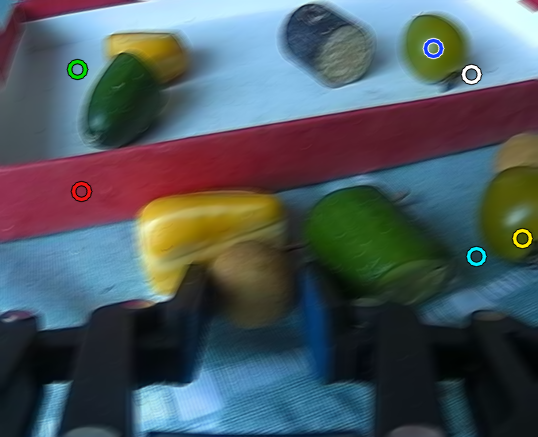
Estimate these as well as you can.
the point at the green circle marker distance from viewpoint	29.2 centimeters
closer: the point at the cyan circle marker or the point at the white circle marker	The point at the cyan circle marker
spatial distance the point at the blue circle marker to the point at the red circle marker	18.0 centimeters
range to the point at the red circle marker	18.4 centimeters
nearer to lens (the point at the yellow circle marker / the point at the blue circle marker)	The point at the yellow circle marker
